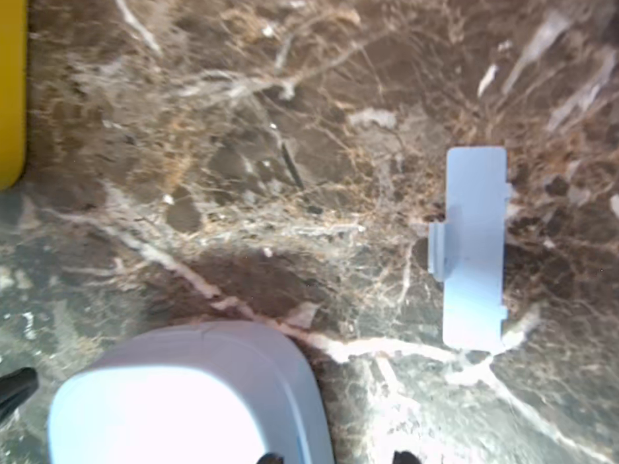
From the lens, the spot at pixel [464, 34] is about 13 centimeters away.
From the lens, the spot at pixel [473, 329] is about 14 centimeters away.
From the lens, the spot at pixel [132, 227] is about 18 centimeters away.
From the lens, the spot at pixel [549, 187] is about 12 centimeters away.
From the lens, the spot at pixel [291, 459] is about 13 centimeters away.
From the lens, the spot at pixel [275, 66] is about 15 centimeters away.
